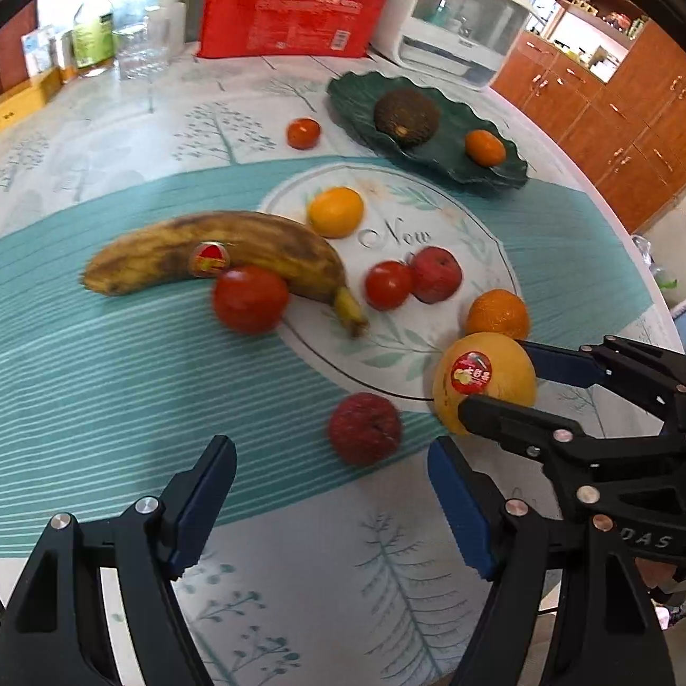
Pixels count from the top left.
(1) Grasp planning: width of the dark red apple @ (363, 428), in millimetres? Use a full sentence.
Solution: Side to side, the width of the dark red apple @ (363, 428) is about 32 millimetres.
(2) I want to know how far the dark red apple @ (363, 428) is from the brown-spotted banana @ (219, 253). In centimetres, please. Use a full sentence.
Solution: A string stretched from the dark red apple @ (363, 428) to the brown-spotted banana @ (219, 253) would measure 10.5 centimetres.
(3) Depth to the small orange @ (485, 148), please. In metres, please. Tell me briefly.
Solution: The small orange @ (485, 148) sits 0.257 metres from the camera.
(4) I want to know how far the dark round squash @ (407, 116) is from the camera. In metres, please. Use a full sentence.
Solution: Relative to the camera, the dark round squash @ (407, 116) sits at a depth of 0.209 metres.
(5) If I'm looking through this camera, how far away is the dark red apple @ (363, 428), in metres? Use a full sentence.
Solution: In this image, the depth of the dark red apple @ (363, 428) is roughly 0.130 metres.
